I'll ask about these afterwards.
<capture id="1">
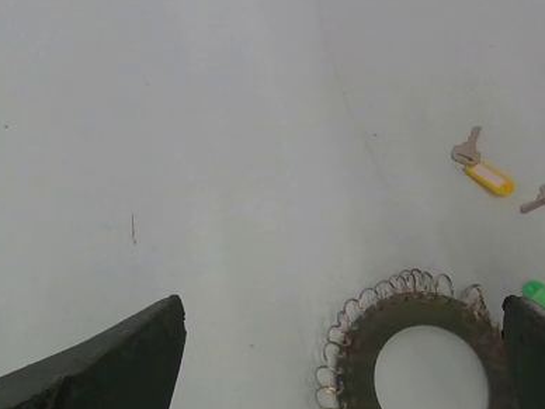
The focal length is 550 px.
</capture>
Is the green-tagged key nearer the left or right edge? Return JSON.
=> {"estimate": "right"}
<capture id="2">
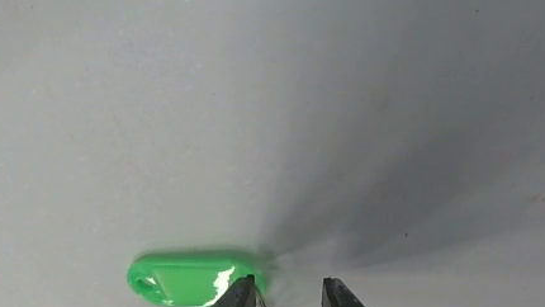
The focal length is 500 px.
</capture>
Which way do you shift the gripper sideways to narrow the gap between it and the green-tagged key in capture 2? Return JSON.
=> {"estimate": "left"}
